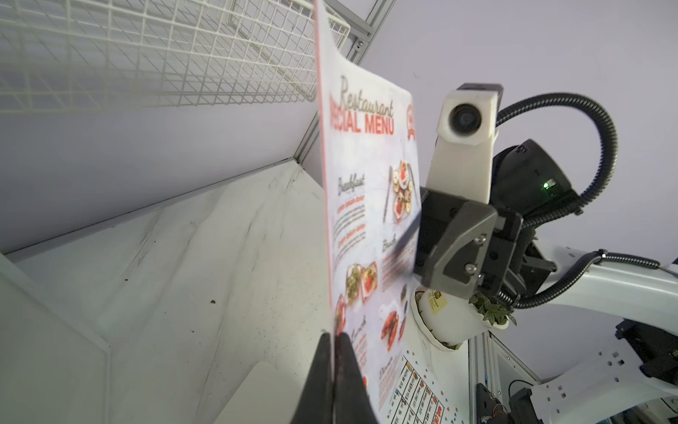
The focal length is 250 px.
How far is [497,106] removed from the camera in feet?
0.55

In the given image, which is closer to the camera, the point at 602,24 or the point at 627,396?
the point at 627,396

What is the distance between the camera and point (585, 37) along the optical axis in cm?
49.1

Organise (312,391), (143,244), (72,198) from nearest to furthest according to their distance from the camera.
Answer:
(312,391), (72,198), (143,244)

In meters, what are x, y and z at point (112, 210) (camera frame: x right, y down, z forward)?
(-0.362, -0.003, 0.398)

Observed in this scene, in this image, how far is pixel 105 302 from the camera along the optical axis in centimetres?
32.6

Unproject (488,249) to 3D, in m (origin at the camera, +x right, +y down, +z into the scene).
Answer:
(0.119, 0.028, 0.201)

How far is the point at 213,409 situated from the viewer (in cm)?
32.2

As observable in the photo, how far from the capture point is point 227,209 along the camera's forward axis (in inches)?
20.89

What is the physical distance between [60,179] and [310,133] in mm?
584

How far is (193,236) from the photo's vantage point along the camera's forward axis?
1.477ft

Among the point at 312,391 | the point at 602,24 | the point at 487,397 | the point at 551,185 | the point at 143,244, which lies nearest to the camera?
the point at 312,391

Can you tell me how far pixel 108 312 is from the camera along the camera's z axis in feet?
1.06

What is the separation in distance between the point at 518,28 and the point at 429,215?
0.58 meters

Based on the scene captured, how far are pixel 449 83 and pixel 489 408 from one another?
71.3cm

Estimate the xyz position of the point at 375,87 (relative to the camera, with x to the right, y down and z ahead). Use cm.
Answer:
(1.5, -4.8, 10.2)

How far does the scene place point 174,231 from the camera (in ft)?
1.43

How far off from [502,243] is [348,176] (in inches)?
6.56

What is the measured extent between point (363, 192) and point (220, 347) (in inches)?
14.71

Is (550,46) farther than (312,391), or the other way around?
(550,46)

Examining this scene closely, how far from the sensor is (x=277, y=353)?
406mm

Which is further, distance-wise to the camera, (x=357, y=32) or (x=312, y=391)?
(x=357, y=32)

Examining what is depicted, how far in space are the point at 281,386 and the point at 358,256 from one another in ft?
1.21
